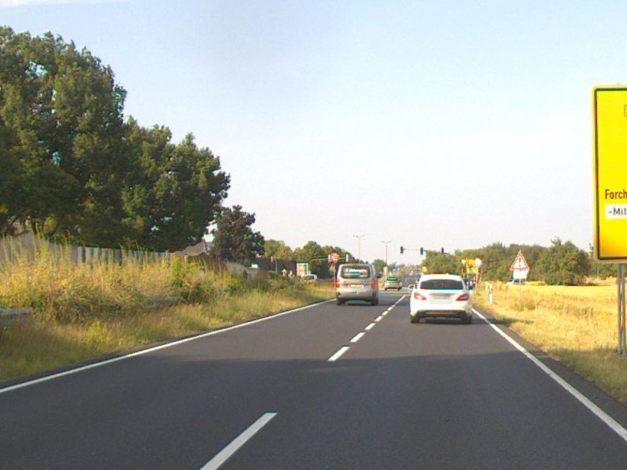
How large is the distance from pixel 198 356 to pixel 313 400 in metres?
8.11

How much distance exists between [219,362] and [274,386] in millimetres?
4737

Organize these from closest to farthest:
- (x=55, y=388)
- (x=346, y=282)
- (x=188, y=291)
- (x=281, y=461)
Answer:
(x=281, y=461)
(x=55, y=388)
(x=188, y=291)
(x=346, y=282)

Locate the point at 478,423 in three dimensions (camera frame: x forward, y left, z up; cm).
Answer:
(1230, -165, -180)

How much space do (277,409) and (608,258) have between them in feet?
37.7

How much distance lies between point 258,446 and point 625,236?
1412cm

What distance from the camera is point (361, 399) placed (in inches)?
582

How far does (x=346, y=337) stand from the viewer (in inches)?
1123

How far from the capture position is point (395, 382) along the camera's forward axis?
17018 millimetres

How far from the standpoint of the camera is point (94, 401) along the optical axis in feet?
48.4

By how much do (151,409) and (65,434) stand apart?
7.51ft

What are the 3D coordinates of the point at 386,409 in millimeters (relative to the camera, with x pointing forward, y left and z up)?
(13729, -811, -1844)

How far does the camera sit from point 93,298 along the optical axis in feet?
90.5

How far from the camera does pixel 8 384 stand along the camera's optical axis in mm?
16866

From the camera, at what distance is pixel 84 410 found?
13604mm

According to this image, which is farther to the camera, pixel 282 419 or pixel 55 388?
pixel 55 388

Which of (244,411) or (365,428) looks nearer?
(365,428)

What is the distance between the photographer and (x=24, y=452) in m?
10.7

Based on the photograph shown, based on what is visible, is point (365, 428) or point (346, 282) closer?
point (365, 428)

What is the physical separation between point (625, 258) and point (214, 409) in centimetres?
1195

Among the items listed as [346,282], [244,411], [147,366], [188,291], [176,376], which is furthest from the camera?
[346,282]

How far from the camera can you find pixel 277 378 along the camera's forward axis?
1741 centimetres

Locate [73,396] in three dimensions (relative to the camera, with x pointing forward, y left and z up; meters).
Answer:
(15.18, 2.83, -1.85)
